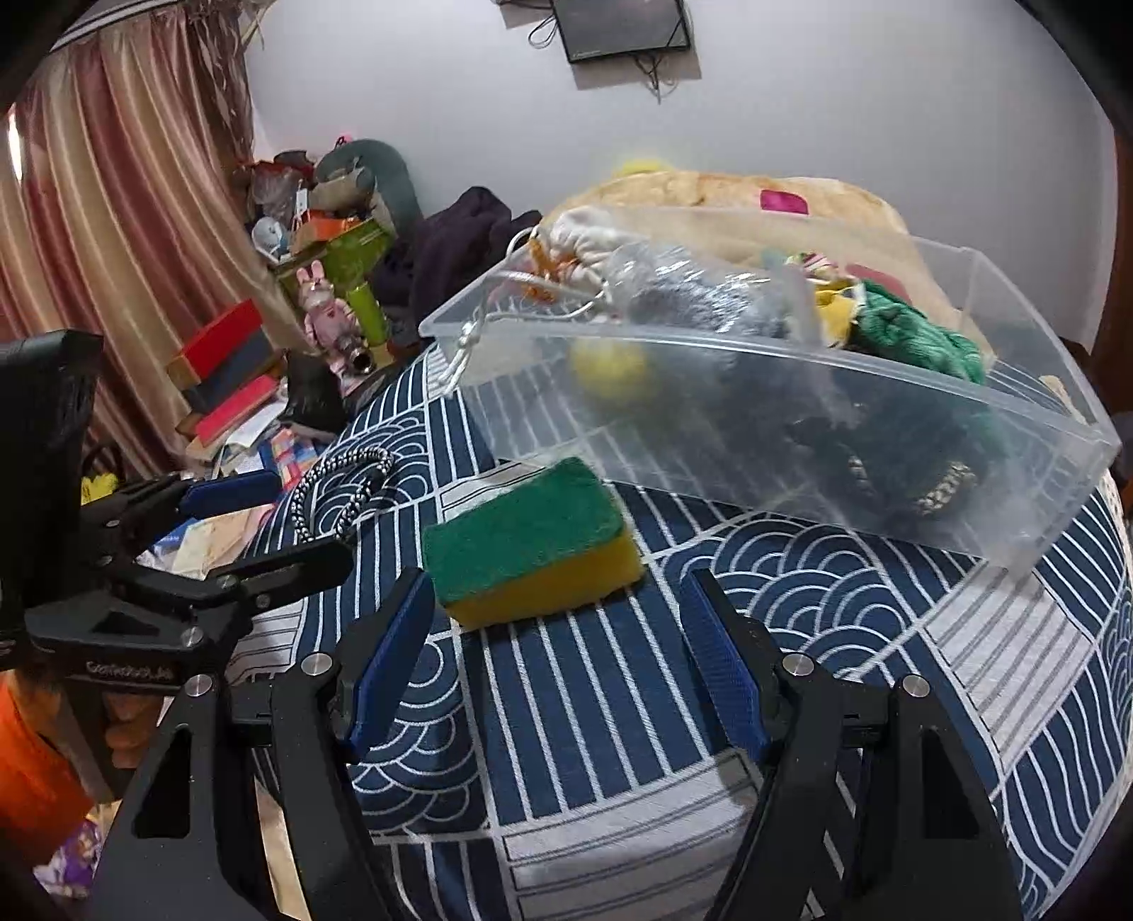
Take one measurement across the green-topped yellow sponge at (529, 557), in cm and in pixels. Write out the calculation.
Actual size ≈ 4.3 cm
Opposite edges: (499, 494), (556, 613)
Size in pixels = √((556 - 499)² + (613 - 494)²) = 132 px
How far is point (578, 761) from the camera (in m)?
0.10
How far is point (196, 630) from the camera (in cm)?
8.2
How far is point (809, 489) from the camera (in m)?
0.13
